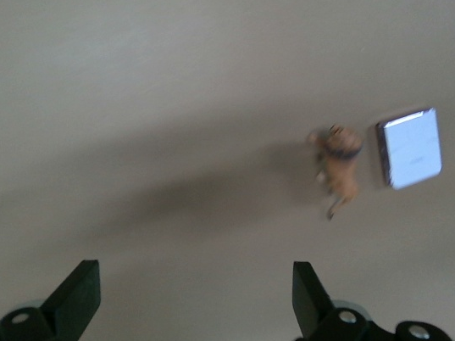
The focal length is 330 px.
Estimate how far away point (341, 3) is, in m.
0.373
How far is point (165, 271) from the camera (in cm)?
39.8
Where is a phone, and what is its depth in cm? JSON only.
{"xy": [407, 138], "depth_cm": 40.8}
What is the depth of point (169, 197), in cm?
38.2
